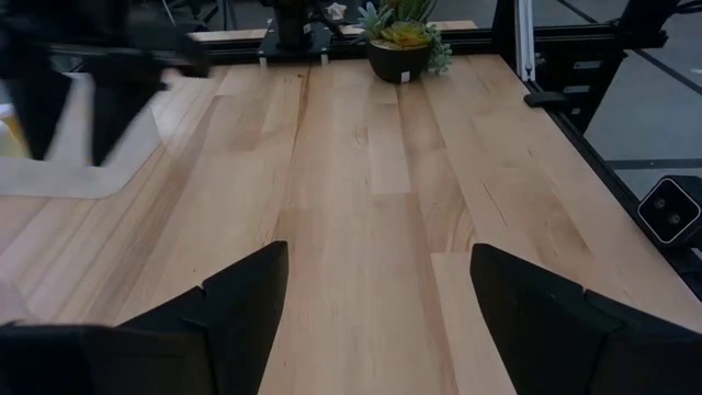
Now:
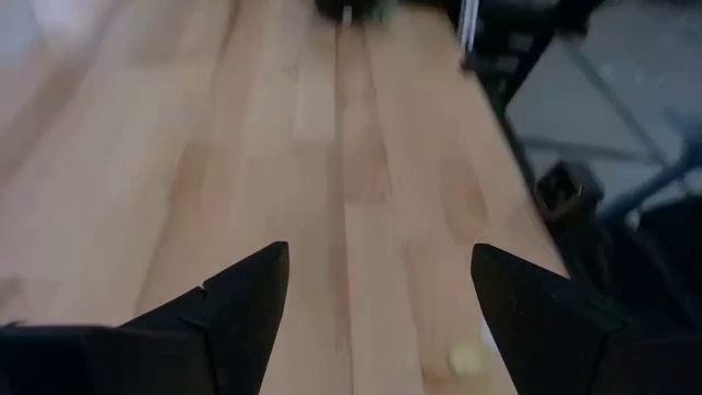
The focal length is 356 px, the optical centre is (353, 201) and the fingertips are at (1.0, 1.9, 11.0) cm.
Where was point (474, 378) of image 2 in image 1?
out of view
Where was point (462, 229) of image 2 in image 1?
[561, 267]
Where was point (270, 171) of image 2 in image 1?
[353, 229]
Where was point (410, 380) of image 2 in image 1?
out of view
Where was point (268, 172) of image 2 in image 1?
[351, 231]
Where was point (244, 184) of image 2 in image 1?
[331, 244]
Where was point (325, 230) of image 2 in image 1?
[413, 282]
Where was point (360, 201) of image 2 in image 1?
[445, 249]
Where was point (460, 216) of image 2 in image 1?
[554, 252]
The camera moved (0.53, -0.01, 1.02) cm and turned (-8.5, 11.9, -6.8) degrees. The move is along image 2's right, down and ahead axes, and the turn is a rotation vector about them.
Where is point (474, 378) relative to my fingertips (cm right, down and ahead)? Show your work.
In image 1: out of view, so can't triangulate
Depth by eye ≈ 24.9 cm
Right of the camera = (x − centre x) × depth ÷ focal length = (474 − 353) × 24.9 ÷ 356 = 8.5 cm
Down from the camera = (y − centre y) × depth ÷ focal length = (378 − 201) × 24.9 ÷ 356 = 12.4 cm
Offset = (right, down, depth) − fingertips = (8.5, 12.4, 24.9) − (1.0, 1.9, 11.0) = (7.5, 10.5, 13.9) cm
Between the fingers? no
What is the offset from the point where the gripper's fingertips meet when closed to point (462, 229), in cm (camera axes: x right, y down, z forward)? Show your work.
In image 1: (561, 267)
Lens distortion: small
Without the rotation = (561, 267) rotated by (8.5, -11.9, 6.8) degrees = (464, 227)
Disparity in x = 464 − 462 = 2 px, too small to triangulate
Depth by eye ≈ 33.0 cm
Right of the camera = (x − centre x) × depth ÷ focal length = (462 − 353) × 33.0 ÷ 356 = 10.1 cm
Down from the camera = (y − centre y) × depth ÷ focal length = (229 − 201) × 33.0 ÷ 356 = 2.6 cm
Offset = (right, down, depth) − fingertips = (10.1, 2.6, 33.0) − (1.0, 1.9, 11.0) = (9.1, 0.7, 22.0) cm
Between the fingers? no
